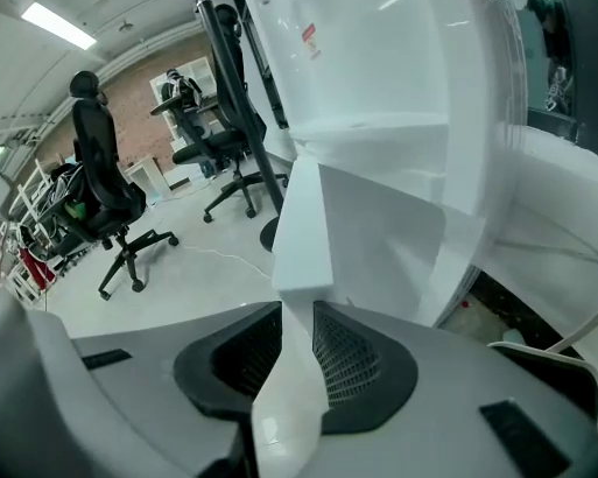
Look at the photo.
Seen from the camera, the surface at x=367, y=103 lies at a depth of 13.9 cm.
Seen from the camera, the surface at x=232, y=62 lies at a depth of 38.9 cm.
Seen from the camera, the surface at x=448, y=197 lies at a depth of 9.9 cm.
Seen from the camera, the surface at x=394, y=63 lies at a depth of 8.8 cm.
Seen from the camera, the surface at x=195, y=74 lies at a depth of 192.3 cm.
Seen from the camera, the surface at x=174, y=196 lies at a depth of 233.0 cm.
